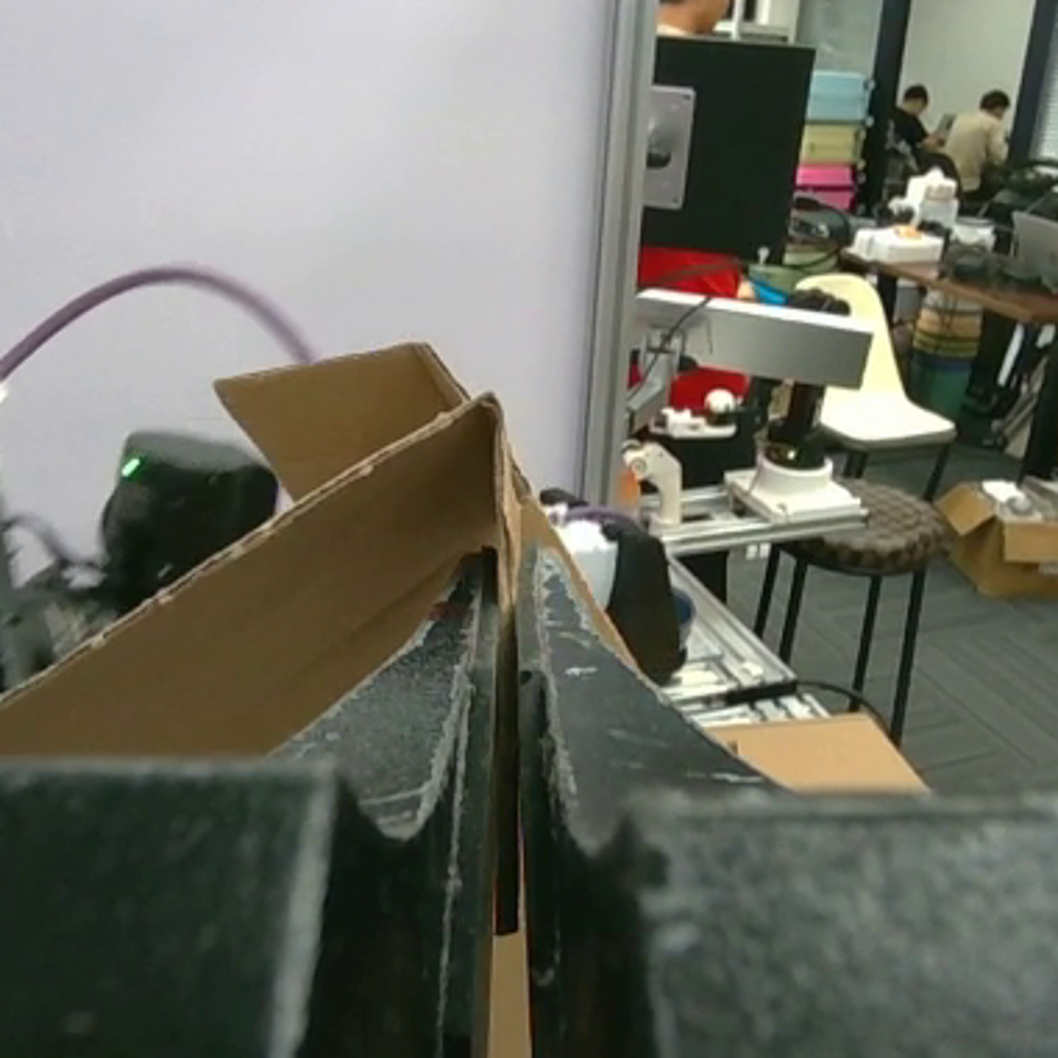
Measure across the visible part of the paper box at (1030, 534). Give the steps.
True size ≈ 28.6 cm
Endpoints: (1030, 491), (1030, 594)
Size in the image = 594 − 491 = 103 px
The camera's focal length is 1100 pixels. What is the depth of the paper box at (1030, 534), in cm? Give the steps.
Depth = focal length × true size / size in the image = 1100 × 28.6 / 103 = 305.4 cm
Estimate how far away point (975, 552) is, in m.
3.107
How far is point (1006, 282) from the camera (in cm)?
326.6
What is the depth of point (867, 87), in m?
4.799
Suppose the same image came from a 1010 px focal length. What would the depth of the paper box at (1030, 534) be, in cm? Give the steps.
Depth = focal length × true size / size in the image = 1010 × 28.6 / 103 = 280.4 cm
